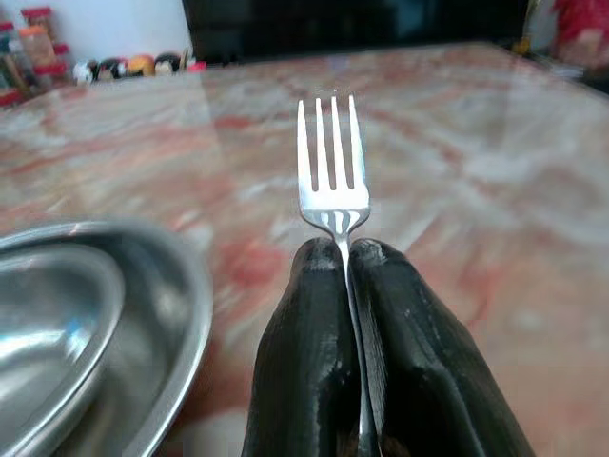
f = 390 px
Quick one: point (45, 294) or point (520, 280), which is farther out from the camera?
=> Point (520, 280)
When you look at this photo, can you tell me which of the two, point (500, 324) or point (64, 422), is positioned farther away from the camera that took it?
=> Point (500, 324)
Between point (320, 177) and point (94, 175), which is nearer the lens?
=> Point (320, 177)
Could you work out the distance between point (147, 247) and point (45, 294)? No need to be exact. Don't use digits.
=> Five centimetres
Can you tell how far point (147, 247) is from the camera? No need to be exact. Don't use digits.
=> Eighteen centimetres
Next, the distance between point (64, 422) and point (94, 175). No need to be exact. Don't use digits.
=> Thirty-one centimetres
